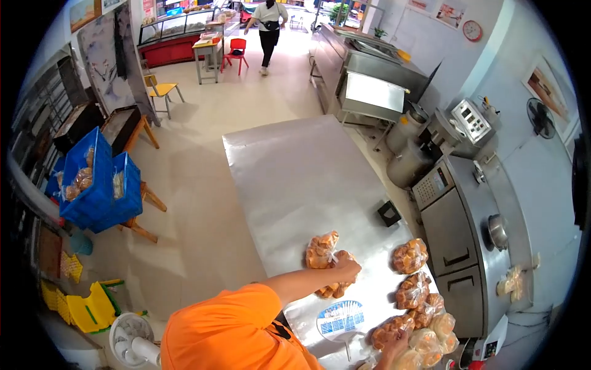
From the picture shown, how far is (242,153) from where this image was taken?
1024mm

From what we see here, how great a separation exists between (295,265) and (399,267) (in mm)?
512

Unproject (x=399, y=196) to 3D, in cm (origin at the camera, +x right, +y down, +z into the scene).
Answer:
(121.3, 17.2, 201.7)

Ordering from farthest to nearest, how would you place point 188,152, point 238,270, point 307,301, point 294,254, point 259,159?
1. point 188,152
2. point 238,270
3. point 259,159
4. point 294,254
5. point 307,301

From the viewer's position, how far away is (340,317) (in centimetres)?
66.4

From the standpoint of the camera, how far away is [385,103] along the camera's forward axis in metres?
1.78

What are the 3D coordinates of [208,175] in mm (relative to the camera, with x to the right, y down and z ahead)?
(-907, -61, 1790)

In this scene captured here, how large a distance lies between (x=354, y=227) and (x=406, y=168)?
4.387ft

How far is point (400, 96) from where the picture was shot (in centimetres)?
169.4

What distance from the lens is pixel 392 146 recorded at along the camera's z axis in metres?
2.06

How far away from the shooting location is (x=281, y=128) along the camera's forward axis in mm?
1175

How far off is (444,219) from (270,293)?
1753mm

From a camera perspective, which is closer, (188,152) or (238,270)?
(238,270)

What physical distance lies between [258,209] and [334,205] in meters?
0.39

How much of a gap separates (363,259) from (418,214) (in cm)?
149.7

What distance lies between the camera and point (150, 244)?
1056 millimetres

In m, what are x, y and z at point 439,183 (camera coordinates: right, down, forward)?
(1.376, 0.015, 1.466)

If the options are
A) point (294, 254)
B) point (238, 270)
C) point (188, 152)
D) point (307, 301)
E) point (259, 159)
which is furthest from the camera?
point (188, 152)

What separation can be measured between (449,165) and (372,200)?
1127mm

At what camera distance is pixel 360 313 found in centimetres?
67.9

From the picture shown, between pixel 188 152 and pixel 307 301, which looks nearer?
pixel 307 301

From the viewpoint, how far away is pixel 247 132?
1.15m

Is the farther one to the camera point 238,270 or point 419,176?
point 419,176
